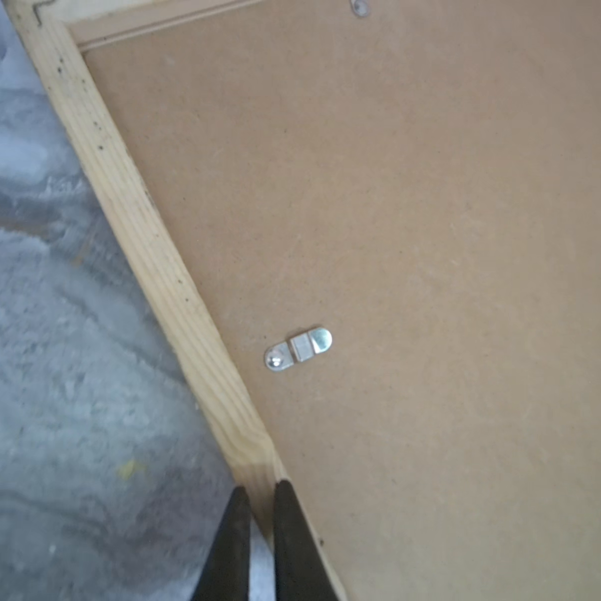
Ignoring sideways offset, the brown backing board @ (457, 180) is ahead of the fingertips along the approach axis by 85 millimetres.
To grasp the brown backing board @ (457, 180), the jaws have to slide right.
In the eye-in-hand camera, the up/down gap between the gripper's aim and the brown backing board @ (457, 180) is 70 millimetres up.
